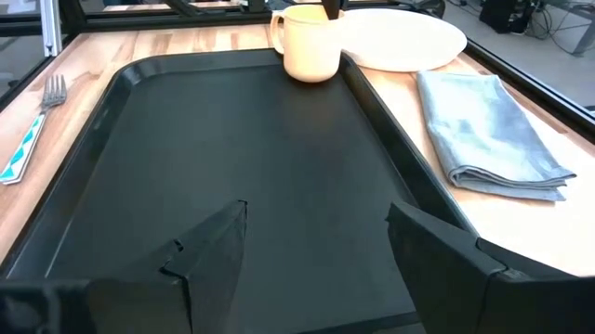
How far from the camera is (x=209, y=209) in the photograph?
28.0 cm

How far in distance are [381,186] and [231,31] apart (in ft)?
1.606

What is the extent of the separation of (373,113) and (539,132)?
0.207 meters

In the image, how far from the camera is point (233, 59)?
49.3cm

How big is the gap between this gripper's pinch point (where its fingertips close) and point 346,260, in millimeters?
148

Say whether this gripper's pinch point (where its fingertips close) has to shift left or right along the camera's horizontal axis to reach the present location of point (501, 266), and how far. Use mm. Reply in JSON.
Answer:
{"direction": "right", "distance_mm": 32}

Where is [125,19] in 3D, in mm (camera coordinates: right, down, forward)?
(-358, -304, 626)

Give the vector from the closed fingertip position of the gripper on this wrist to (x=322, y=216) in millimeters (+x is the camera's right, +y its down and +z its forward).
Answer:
(13, 28, 165)

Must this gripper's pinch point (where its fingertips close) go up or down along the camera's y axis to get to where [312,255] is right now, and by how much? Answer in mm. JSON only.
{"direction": "down", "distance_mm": 55}

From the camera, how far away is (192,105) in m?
0.411

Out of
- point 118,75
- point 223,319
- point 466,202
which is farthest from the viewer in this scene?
point 118,75

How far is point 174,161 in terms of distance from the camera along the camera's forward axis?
32.8 centimetres

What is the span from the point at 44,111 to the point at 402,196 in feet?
1.513

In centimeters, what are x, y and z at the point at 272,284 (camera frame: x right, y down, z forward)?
(-1.8, 9.0, 22.7)

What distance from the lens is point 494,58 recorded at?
0.492 meters

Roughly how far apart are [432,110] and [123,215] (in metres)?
0.368

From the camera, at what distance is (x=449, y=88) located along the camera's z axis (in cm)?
42.4

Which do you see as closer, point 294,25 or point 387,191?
point 387,191

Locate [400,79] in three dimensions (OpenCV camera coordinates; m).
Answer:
(0.162, -0.134, 0.472)

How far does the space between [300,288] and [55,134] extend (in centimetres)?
34.8

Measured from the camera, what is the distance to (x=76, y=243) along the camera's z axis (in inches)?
9.90

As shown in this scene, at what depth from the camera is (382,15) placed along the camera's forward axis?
635mm

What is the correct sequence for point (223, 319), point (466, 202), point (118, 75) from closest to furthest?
point (223, 319) < point (466, 202) < point (118, 75)

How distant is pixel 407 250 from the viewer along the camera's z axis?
0.093 meters

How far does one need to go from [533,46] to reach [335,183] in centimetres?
348.0

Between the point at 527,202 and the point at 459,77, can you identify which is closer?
the point at 527,202
